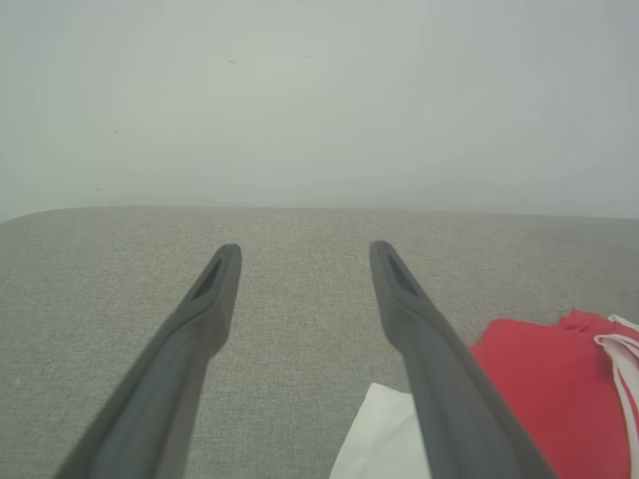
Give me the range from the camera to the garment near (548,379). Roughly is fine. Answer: roughly 20 centimeters
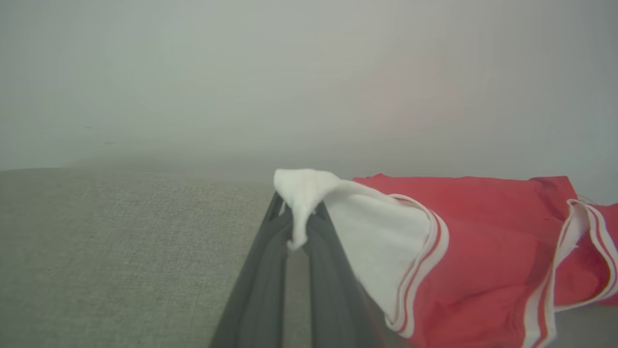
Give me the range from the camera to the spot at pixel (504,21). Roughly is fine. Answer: roughly 29 centimeters
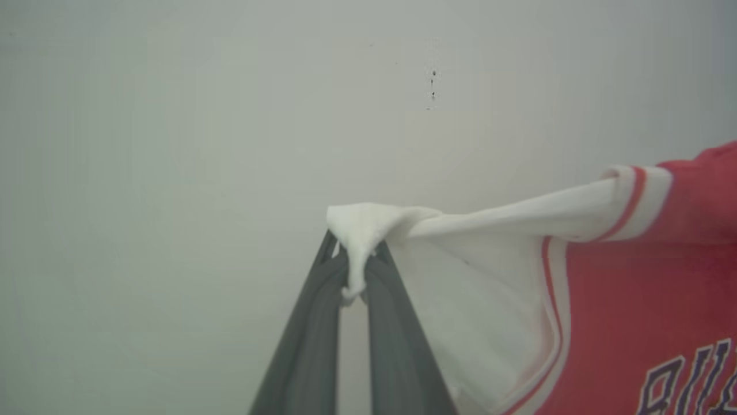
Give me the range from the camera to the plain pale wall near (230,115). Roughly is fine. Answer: roughly 35 centimeters
